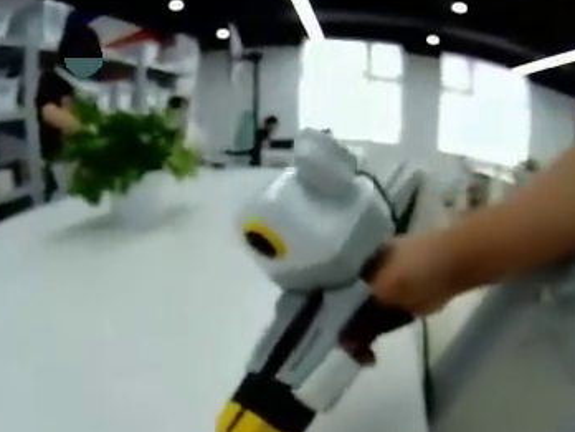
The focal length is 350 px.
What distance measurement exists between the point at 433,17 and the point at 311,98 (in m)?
2.160

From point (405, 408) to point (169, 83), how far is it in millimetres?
4414

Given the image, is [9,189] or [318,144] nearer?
[318,144]

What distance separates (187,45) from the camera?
13.655 ft

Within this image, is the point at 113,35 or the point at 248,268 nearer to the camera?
the point at 248,268

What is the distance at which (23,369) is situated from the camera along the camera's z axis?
0.271 metres

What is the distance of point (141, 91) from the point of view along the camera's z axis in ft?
10.649

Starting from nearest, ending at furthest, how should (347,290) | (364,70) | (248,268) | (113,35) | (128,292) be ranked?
(347,290) < (128,292) < (248,268) < (113,35) < (364,70)

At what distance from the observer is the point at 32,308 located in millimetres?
395

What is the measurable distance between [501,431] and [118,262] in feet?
2.000

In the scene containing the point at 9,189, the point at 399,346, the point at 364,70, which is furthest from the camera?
the point at 364,70

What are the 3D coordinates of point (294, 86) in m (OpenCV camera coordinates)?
(0.141, -1.920, 4.986)

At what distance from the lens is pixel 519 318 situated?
25.5cm

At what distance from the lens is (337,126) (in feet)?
16.339

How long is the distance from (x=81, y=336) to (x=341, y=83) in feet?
16.734

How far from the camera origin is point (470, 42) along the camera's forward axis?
435.7 centimetres

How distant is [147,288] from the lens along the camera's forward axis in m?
0.474

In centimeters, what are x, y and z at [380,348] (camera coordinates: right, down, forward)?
(10.6, 14.2, 36.1)

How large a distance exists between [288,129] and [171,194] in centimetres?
410.9

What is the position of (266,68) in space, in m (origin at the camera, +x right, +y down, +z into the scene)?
(-0.258, -2.238, 4.997)

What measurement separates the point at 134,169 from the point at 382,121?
465.1 centimetres

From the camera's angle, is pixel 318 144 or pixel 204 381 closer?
pixel 318 144

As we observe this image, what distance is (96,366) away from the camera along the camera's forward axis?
297mm
